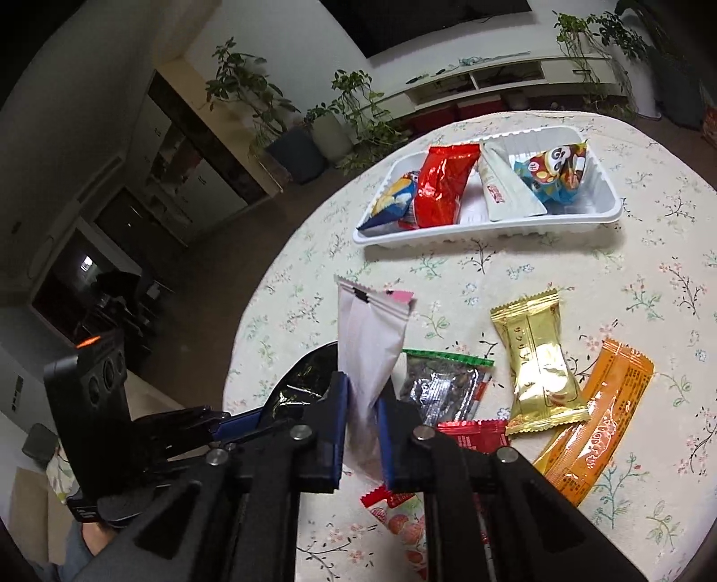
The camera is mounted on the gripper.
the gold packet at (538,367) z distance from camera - 12.8 centimetres.
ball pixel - Ball not visible.
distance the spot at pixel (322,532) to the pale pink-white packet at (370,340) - 15.1 centimetres.
